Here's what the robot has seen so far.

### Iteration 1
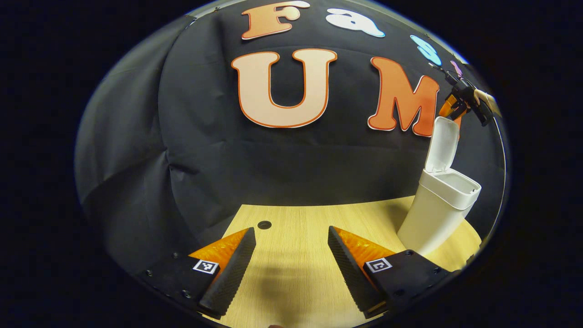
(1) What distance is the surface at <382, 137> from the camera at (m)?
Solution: About 0.413 meters from the camera.
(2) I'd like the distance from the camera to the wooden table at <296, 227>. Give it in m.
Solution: It's roughly 0.488 meters from the lens.
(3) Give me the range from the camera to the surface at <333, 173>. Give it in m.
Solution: I'd estimate 0.485 meters.

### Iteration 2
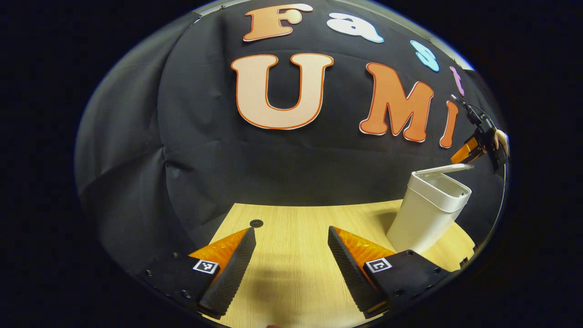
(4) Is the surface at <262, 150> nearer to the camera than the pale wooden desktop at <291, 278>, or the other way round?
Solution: Going with the pale wooden desktop at <291, 278>.
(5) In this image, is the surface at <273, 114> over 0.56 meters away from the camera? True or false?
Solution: False
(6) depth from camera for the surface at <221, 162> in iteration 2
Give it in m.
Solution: Somewhere near 0.477 meters.
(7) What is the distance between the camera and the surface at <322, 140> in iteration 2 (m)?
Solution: Around 0.436 meters.
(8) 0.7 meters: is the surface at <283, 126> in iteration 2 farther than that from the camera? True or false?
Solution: False
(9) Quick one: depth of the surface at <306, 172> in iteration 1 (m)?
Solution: That's 0.483 meters.
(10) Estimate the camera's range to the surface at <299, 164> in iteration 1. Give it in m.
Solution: I'd say 0.469 meters.
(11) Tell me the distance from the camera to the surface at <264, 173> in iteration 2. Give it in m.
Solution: Its depth is about 0.506 meters.
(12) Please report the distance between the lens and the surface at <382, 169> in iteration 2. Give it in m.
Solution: Somewhere near 0.451 meters.
